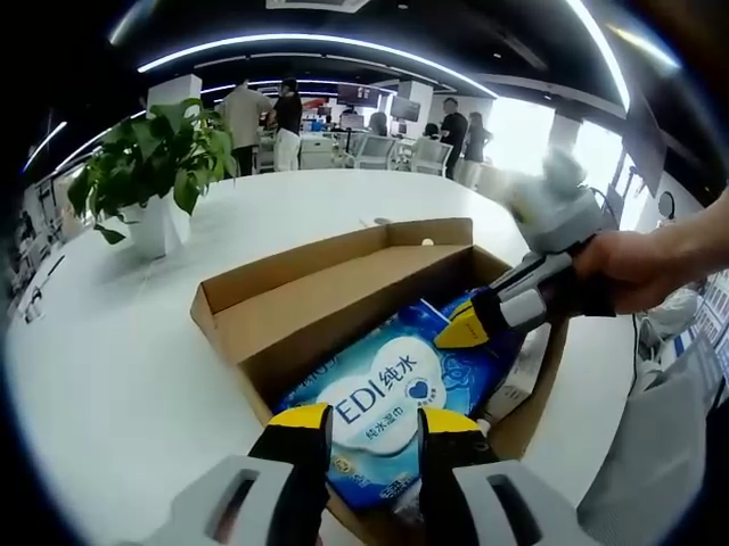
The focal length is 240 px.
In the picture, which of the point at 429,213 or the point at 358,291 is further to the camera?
the point at 429,213

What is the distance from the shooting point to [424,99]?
12.770ft

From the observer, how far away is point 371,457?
135mm

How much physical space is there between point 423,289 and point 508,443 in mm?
165

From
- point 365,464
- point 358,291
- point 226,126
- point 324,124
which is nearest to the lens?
point 365,464

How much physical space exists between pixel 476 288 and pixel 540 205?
6.47 inches

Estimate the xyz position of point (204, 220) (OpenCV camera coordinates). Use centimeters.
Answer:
(-40.8, -17.9, 44.4)

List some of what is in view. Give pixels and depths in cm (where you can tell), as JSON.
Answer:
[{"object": "potted plant", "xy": [148, 171]}, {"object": "open cardboard shoe box", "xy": [325, 298], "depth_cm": 19.9}, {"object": "soft blue wipes pack", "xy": [382, 404], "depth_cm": 16.3}]

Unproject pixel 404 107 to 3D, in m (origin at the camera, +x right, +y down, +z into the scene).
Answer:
(0.415, -2.675, 2.623)

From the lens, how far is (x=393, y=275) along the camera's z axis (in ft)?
0.724

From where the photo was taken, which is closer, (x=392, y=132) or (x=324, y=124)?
(x=392, y=132)

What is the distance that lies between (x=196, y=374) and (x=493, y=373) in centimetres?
28.7

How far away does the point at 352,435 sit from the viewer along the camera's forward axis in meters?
0.145

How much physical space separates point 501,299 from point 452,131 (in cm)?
314.3

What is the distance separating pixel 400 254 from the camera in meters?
0.313

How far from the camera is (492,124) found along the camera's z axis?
11.299ft

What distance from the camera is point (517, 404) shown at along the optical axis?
159 mm

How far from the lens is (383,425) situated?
15.2 cm
